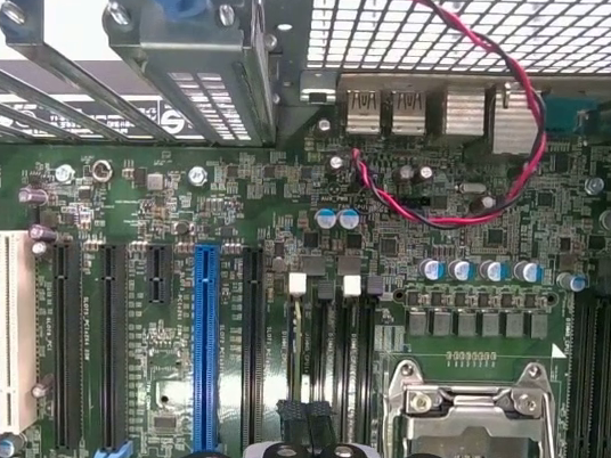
Q1. So how far away from us is pixel (260, 75) in this picture, in meters? Leave out the unit.
A1. 0.107

Q2. Determine the distance from pixel (573, 423) to the processor socket near (466, 416). Answer in meters. Leave out the unit.
A2. 0.051

Q3. Calculate the distance from pixel (60, 450) to pixel (344, 158). Answer in meters. Leave out the unit.
A3. 0.183

Q4. I want to know how far the processor socket near (466, 416) is from the camera. Answer in meters. Leave out the unit.
A4. 0.191

Q5. What's the distance to pixel (358, 132) from the camera position, in meters? Leave out the unit.
A5. 0.180

Q6. Is pixel (302, 16) nearer the camera than pixel (573, 423), or is it the reverse?
A6. pixel (302, 16)

Q7. How far back from the lens is pixel (344, 158), in meters? Leave out the unit.
A7. 0.197

